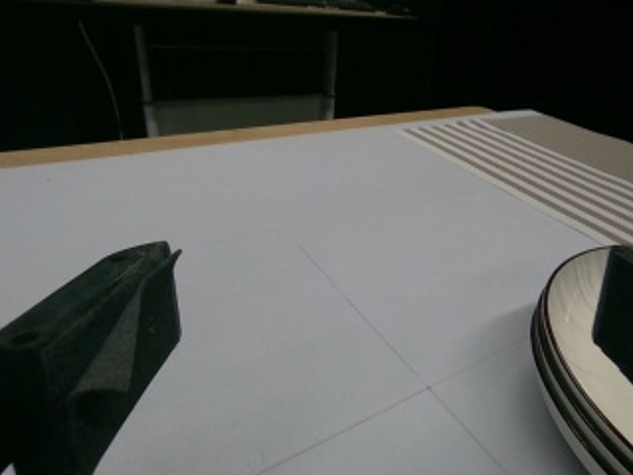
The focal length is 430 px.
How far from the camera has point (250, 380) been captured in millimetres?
204

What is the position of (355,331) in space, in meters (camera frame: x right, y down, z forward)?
(0.022, 0.052, 0.235)

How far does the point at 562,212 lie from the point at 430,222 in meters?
0.13

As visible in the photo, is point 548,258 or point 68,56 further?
point 68,56

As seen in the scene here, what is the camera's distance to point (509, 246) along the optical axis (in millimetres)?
316

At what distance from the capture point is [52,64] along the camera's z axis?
144.9 cm

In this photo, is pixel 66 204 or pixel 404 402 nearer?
pixel 404 402

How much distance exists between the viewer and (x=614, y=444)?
0.446 ft

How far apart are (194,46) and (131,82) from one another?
25.4 cm

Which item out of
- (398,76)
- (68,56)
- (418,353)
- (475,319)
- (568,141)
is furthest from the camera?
(398,76)

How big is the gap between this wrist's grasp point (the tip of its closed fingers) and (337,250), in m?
0.19

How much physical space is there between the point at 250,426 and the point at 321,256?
0.13 meters

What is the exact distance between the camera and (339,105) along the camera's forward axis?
5.593ft

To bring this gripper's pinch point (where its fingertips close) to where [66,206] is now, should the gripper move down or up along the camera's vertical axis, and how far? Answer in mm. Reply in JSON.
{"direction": "up", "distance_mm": 30}

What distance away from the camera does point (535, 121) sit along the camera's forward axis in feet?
1.97

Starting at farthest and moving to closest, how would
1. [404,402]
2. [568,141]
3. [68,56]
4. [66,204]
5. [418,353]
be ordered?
1. [68,56]
2. [568,141]
3. [66,204]
4. [418,353]
5. [404,402]

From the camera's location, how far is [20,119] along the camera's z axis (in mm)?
1500

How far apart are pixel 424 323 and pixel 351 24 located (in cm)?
125.4

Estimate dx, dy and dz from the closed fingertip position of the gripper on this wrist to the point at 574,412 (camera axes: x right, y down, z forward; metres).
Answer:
(0.078, 0.058, 0.040)

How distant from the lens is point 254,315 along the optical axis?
9.48 inches

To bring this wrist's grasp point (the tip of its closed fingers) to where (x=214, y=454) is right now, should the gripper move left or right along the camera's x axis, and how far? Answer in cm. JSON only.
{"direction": "left", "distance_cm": 5.8}

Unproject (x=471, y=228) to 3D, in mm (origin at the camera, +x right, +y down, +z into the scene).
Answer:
(125, -7, 335)

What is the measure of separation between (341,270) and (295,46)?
1.50m

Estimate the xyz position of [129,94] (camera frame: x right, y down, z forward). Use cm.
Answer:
(-65.8, -50.8, 154.9)

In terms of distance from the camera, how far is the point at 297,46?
158.4 cm

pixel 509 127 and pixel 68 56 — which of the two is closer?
pixel 509 127

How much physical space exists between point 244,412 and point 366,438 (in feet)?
0.18
